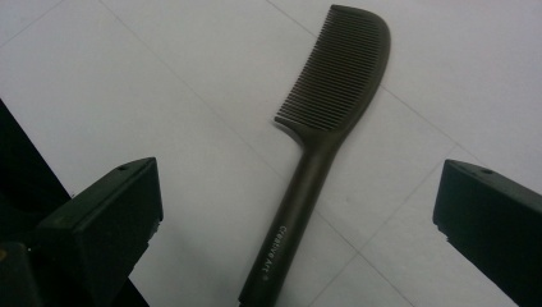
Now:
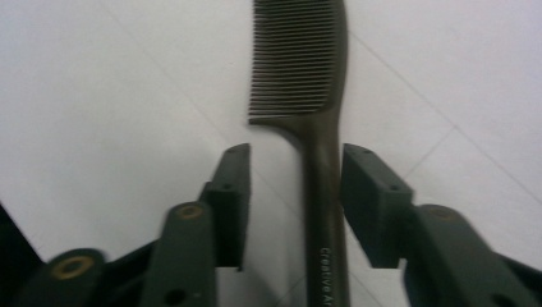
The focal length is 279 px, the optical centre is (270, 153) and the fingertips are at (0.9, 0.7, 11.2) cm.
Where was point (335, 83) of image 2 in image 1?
[351, 116]
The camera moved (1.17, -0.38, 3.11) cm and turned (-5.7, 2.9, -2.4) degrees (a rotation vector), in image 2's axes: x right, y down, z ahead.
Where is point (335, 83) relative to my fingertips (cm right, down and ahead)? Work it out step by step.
In image 1: (351, 116)
Lens distortion: small
Corrected for the turn = (351, 116) rotated by (5.7, -2.9, 2.4) degrees = (339, 91)
Shift in y = 91 - 83 = 8 px, too small to triangulate
Depth by eye ~ 14.4 cm
Right of the camera = (x - centre x) * depth / focal length = (335 - 270) * 14.4 / 279 = 3.4 cm
Down from the camera = (y - centre y) * depth / focal length = (83 - 153) * 14.4 / 279 = -3.6 cm
Offset = (right, down, depth) - fingertips = (3.4, -3.6, 14.4) - (0.9, 0.7, 11.2) = (2.5, -4.3, 3.2) cm
Between the fingers? no
